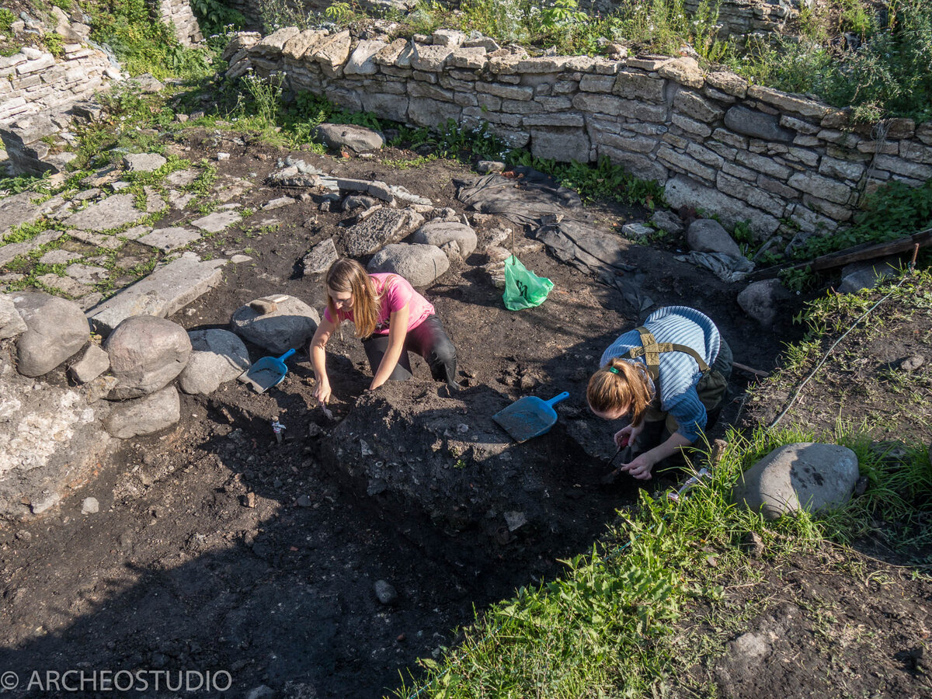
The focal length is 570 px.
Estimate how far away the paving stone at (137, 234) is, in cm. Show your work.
Edge pixels: (118, 236), (151, 227)
Actual size ≈ 34.3 cm
Apparent size = √((151 - 118)² + (236 - 227)²) = 34 px
Distance from the camera = focal length · actual size / apparent size = 570 · 34.3 / 34 = 575.0 cm
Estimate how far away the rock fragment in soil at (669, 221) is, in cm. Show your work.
Edge pixels: (652, 215), (684, 228)
Actual size ≈ 35.7 cm
Apparent size = √((684 - 652)² + (228 - 215)²) = 35 px
Distance from the camera = focal length · actual size / apparent size = 570 · 35.7 / 35 = 581.4 cm
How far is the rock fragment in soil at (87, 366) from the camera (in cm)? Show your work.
Edge pixels: (104, 351), (76, 381)
Actual size ≈ 28.1 cm
Apparent size = √((104 - 76)² + (381 - 351)²) = 41 px
Distance from the camera = focal length · actual size / apparent size = 570 · 28.1 / 41 = 390.7 cm
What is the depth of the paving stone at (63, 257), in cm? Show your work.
Edge pixels: (41, 256), (82, 256)
Actual size ≈ 37.9 cm
Apparent size = 82 - 41 = 41 px
Distance from the camera = focal length · actual size / apparent size = 570 · 37.9 / 41 = 526.9 cm
